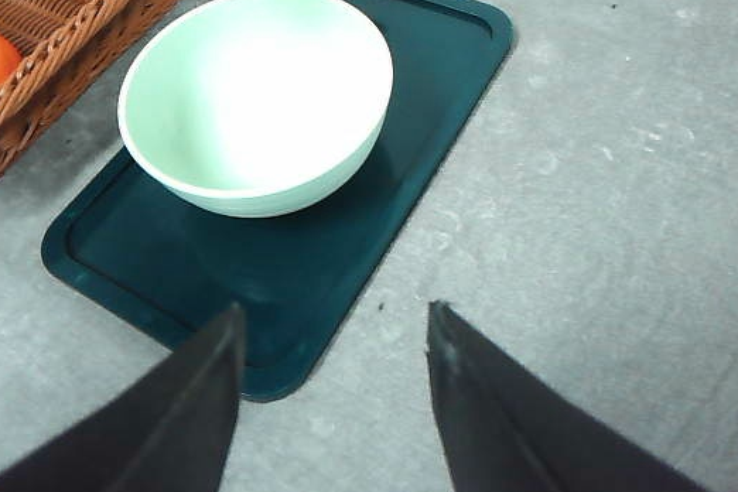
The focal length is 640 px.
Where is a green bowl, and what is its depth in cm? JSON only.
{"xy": [253, 106], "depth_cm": 35.7}
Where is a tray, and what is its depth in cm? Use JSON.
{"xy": [161, 262], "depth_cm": 32.8}
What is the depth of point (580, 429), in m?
0.08
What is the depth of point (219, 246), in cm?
32.9
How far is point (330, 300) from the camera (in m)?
0.30
